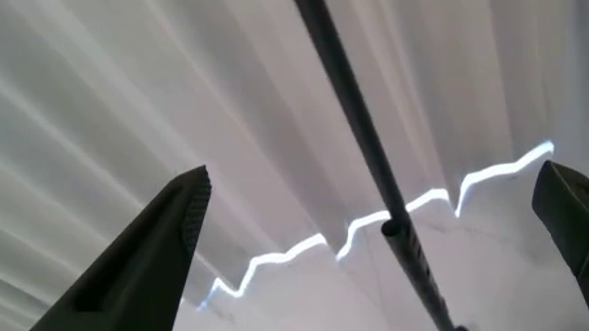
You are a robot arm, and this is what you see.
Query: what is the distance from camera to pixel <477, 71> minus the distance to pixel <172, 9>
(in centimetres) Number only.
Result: 19.8
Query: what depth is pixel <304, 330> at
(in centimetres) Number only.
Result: 129.6
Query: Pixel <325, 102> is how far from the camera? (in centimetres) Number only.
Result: 116.1
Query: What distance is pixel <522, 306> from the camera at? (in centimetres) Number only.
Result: 104.4
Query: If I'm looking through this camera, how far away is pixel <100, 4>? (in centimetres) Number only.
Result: 91.9
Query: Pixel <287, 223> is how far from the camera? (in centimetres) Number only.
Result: 139.9
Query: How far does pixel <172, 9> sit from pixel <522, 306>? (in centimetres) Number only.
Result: 109.9
